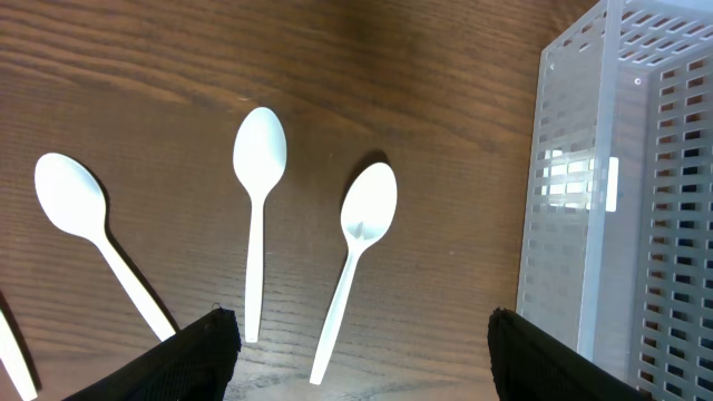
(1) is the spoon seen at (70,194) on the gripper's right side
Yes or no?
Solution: No.
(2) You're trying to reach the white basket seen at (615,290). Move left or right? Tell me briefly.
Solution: Right, I think.
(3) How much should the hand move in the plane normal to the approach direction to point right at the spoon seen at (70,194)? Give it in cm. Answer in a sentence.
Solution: Move the gripper 19.7 cm to the left and 3.1 cm down.
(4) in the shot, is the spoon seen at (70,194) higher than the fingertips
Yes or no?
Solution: Yes.
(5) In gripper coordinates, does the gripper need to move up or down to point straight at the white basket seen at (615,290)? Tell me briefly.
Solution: Shift down.
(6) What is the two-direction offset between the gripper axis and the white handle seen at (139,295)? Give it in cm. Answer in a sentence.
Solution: The gripper should go 15.2 cm to the left and 9.7 cm down.
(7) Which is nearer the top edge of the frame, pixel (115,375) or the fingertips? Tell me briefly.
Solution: The fingertips are closer to the top edge than pixel (115,375).
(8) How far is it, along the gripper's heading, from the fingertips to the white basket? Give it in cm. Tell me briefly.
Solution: About 16.7 cm.
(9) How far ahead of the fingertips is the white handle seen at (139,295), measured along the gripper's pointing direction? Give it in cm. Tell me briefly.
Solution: 12.5 cm ahead.
